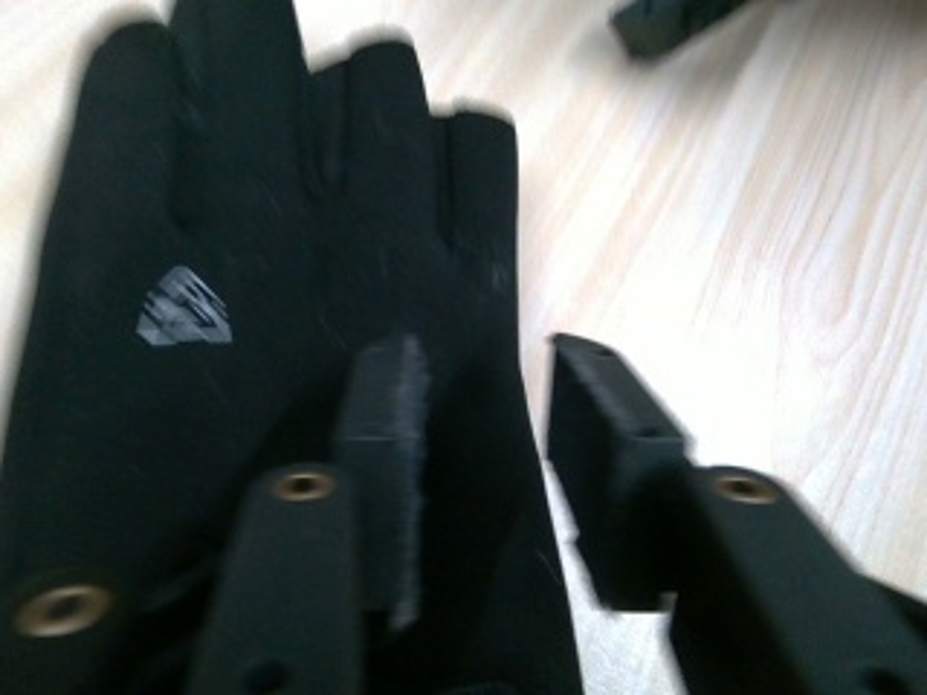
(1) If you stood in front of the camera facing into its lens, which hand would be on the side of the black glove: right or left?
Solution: right
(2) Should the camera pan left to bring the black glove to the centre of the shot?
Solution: yes
